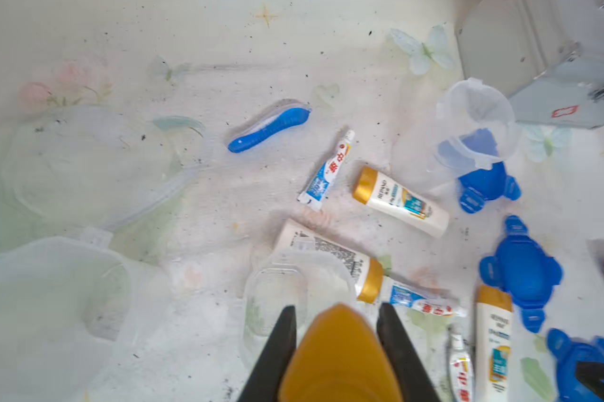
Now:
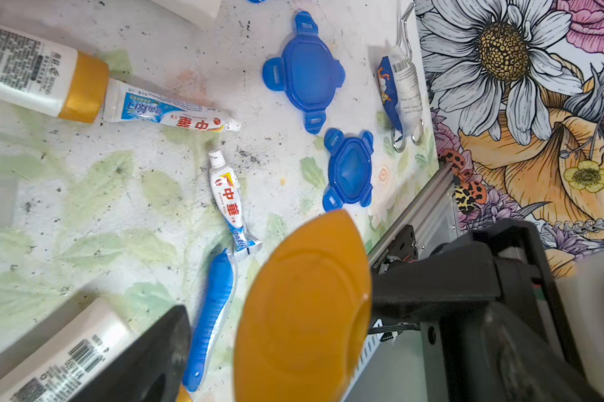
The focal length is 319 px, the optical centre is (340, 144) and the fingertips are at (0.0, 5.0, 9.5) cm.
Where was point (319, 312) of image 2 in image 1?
out of view
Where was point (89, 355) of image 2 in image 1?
out of view
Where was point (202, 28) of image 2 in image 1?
[435, 237]
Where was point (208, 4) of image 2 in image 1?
[440, 222]
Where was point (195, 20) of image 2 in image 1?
[432, 232]
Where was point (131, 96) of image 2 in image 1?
[395, 288]
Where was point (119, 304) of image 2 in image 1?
out of view
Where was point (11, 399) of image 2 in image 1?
out of view
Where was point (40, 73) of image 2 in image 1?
[354, 272]
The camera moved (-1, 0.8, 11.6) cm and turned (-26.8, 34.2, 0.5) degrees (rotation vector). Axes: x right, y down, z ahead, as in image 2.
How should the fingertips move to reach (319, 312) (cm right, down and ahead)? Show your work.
Match in image 1: out of view, so can't triangulate
Depth by eye ~ 6.6 cm
Right of the camera ~ -0.4 cm
Down from the camera ~ 3.3 cm
Offset = (right, down, depth) - fingertips = (-0.4, 3.3, 6.6) - (0.0, 5.0, 9.5) = (-0.4, -1.7, -2.9) cm
Between the fingers? no
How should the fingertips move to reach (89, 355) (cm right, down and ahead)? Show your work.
Match in image 1: out of view, so can't triangulate
Depth by eye ~ 20.0 cm
Right of the camera ~ -15.7 cm
Down from the camera ~ 12.5 cm
Offset = (right, down, depth) - fingertips = (-15.7, 12.5, 20.0) - (0.0, 5.0, 9.5) = (-15.7, 7.5, 10.5) cm
Between the fingers? no
